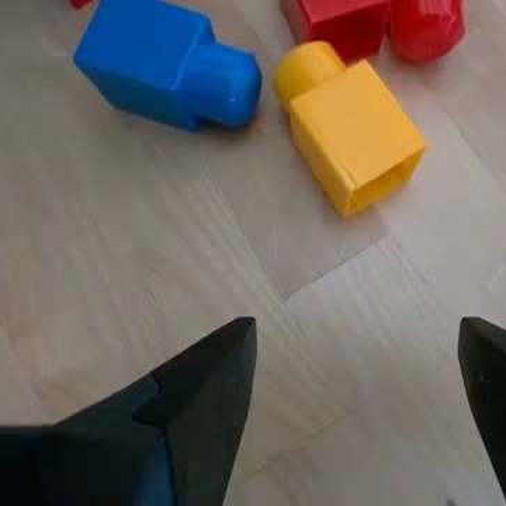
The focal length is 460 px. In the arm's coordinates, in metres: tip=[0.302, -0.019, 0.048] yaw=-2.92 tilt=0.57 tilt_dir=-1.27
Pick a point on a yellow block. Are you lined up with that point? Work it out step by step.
Yellow block: at (357, 135)
Going straight down, the gripper lands at: (352, 339)
Error right in the image ≈ 0.002 m
Error up in the image ≈ 0.064 m
Image right, in the arm's axes = (cos(yaw), sin(yaw)) = (cos(-2.92), sin(-2.92)) = (-0.976, -0.220)
Image up, in the arm's axes = (-sin(yaw), cos(yaw)) = (0.220, -0.976)
Move = error right × image right + error up × image up = 0.002 × (-0.976, -0.220) + 0.064 × (0.220, -0.976) = (0.012, -0.063) m
New position = tip + move = (0.302, -0.019) + (0.012, -0.063) = (0.314, -0.082) m
Distance to move = √(0.012² + (-0.063)²) = 0.064 m
Lined up (within 0.02 m)? 0.064 ≥ 0.02, so no
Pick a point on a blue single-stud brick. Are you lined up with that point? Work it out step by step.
Blue single-stud brick: at (176, 78)
Going straight down, the gripper lands at: (352, 339)
Error right in the image ≈ -0.059 m
Error up in the image ≈ 0.086 m
Image right, in the arm's axes = (cos(yaw), sin(yaw)) = (cos(-2.92), sin(-2.92)) = (-0.976, -0.220)
Image up, in the arm's axes = (-sin(yaw), cos(yaw)) = (0.220, -0.976)
Move = error right × image right + error up × image up = -0.059 × (-0.976, -0.220) + 0.086 × (0.220, -0.976) = (0.077, -0.071) m
New position = tip + move = (0.302, -0.019) + (0.077, -0.071) = (0.379, -0.090) m
Distance to move = √(0.077² + (-0.071)²) = 0.105 m
Lined up (within 0.02 m)? 0.105 ≥ 0.02, so no
